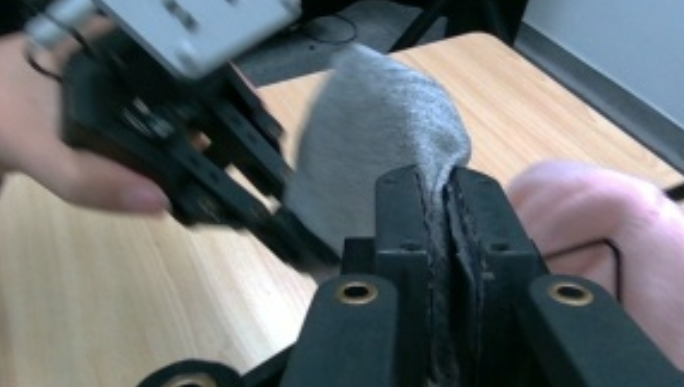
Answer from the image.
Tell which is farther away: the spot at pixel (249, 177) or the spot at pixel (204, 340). Looks like the spot at pixel (204, 340).
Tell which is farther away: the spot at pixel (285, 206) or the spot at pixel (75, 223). Looks like the spot at pixel (75, 223).
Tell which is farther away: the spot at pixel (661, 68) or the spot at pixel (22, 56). Looks like the spot at pixel (661, 68).
